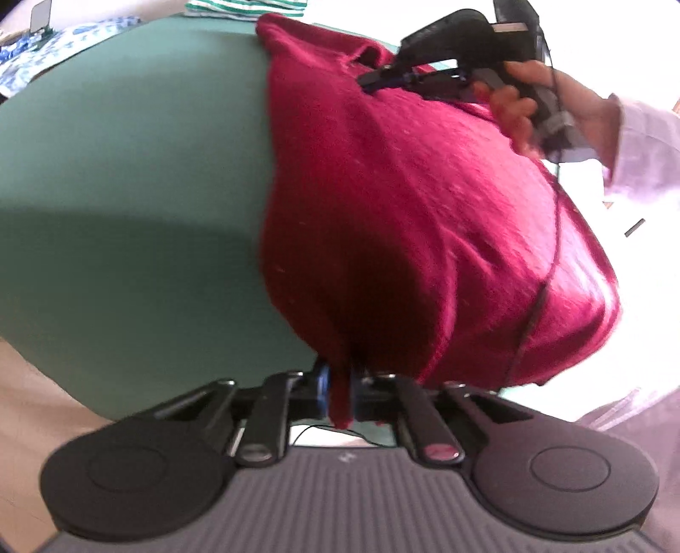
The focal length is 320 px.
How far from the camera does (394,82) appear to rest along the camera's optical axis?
0.878ft

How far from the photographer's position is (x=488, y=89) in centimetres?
25.1

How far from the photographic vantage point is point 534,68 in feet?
0.686

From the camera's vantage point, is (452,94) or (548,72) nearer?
(548,72)

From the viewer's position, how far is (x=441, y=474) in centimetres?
5.2

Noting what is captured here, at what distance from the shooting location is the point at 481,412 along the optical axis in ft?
0.237

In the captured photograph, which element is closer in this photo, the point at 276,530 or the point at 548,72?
the point at 276,530

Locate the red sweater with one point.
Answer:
[404, 221]

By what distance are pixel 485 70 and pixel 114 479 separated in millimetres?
389

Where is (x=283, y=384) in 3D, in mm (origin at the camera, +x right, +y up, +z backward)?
(-18, -31, -91)

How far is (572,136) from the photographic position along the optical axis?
0.702 ft

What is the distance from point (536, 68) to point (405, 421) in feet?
1.095

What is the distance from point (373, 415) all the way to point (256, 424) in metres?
0.040

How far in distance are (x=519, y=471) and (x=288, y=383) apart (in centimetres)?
7.0

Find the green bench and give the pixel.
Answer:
(127,191)

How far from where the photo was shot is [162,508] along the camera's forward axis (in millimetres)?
38

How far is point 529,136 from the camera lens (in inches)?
9.32

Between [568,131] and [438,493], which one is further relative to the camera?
[568,131]

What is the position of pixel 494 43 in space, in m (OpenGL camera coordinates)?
(0.156, 0.249, -0.222)
